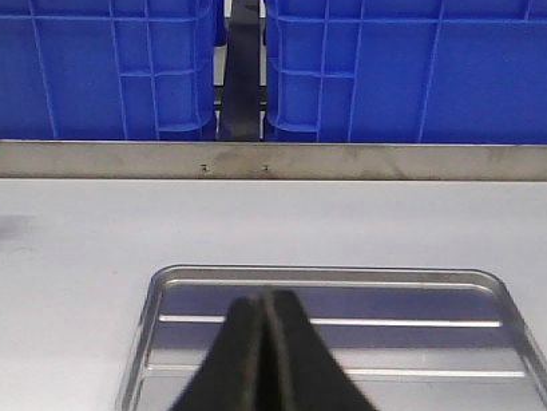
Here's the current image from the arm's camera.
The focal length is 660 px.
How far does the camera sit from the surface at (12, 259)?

48.3 centimeters or so.

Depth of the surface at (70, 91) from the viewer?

It's 56.8 centimeters away.

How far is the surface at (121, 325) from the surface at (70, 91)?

Somewhere around 24.3 centimeters.

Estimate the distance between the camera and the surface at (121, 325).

The surface at (121, 325) sits about 42.1 centimeters away.

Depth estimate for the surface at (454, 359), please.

That's 39.8 centimeters.

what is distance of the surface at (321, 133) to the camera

It's about 59.8 centimeters away.

